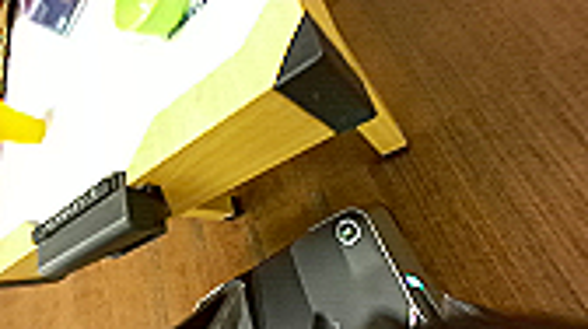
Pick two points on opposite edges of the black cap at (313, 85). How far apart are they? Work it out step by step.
Actual size: about 5.3 cm
Opposite edges: (296, 100), (342, 63)
Size in pixels = sqrt((342 - 296)^2 + (100 - 63)^2) = 59 px
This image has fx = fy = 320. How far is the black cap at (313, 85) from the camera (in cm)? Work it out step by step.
Distance = focal length * actual size / size in pixels = 320 * 5.3 / 59 = 28.7 cm
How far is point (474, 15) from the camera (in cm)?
93.5
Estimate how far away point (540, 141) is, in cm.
79.4
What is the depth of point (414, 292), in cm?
64.9
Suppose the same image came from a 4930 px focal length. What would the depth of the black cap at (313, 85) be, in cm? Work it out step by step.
Distance = focal length * actual size / size in pixels = 4930 * 5.3 / 59 = 442.9 cm
